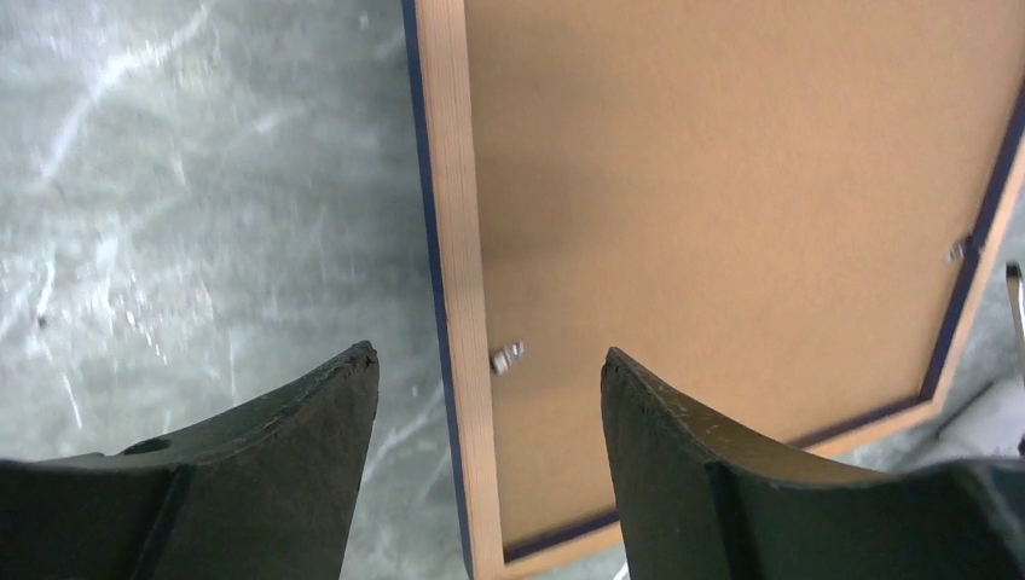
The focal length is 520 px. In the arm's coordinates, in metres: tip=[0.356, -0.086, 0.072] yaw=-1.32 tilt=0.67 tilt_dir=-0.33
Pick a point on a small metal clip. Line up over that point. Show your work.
Small metal clip: at (507, 355)
Spot straight below the gripper: (446, 303)
Error right in the image: about 0.027 m
Error up in the image: about -0.030 m
Image right, in the arm's axes = (cos(yaw), sin(yaw)) = (cos(-1.32), sin(-1.32)) = (0.248, -0.969)
Image up, in the arm's axes = (-sin(yaw), cos(yaw)) = (0.969, 0.248)
Move = error right * image right + error up * image up = 0.027 * (0.248, -0.969) + (-0.030) * (0.969, 0.248) = (-0.022, -0.034) m
Goal = tip + move = (0.356, -0.086) + (-0.022, -0.034) = (0.334, -0.120) m
Length of the move = sqrt((-0.022)^2 + (-0.034)^2) = 0.040 m
Lined up before the move (within 0.02 m)? 0.040 >= 0.02, so no
